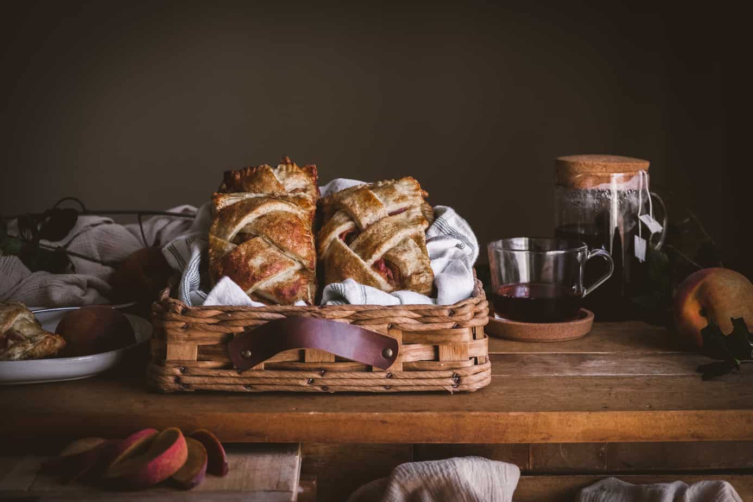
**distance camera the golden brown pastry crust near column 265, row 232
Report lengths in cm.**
100.6

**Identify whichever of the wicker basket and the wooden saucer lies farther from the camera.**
wooden saucer

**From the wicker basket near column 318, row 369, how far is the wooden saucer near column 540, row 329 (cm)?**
25.9

